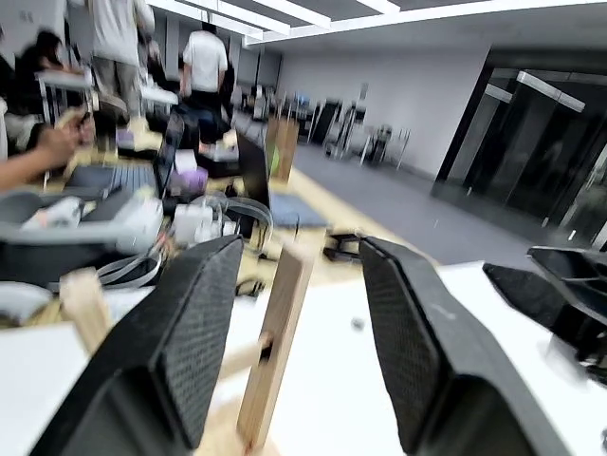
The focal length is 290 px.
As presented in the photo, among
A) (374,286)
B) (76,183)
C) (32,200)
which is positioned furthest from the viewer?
(76,183)

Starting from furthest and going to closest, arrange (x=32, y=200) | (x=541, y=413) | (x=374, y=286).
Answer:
(x=32, y=200), (x=374, y=286), (x=541, y=413)

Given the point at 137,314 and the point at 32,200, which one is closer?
the point at 137,314

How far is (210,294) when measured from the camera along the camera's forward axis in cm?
7.1

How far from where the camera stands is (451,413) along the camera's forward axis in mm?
52

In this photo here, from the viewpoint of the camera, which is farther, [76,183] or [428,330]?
[76,183]

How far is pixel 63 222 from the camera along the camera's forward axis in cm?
54.4

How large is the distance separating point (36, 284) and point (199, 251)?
0.57m

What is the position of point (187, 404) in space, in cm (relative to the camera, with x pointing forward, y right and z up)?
(6.1, -2.4, -3.6)

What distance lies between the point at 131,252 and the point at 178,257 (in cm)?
55.4

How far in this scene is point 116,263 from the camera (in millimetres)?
542

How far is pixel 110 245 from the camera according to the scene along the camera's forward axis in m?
0.53

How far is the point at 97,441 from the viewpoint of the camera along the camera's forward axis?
0.149 ft

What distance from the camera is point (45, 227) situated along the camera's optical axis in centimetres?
48.5

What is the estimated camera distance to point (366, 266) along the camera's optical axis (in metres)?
0.09

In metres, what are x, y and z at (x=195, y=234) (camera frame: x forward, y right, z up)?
(0.629, -0.231, 0.004)

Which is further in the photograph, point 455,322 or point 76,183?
point 76,183

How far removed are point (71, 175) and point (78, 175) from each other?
0.057ft

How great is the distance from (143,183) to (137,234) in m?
0.53

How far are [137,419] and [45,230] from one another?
588 mm

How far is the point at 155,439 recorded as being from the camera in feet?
0.19

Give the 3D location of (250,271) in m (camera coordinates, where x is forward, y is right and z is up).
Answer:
(0.666, -0.118, -0.082)
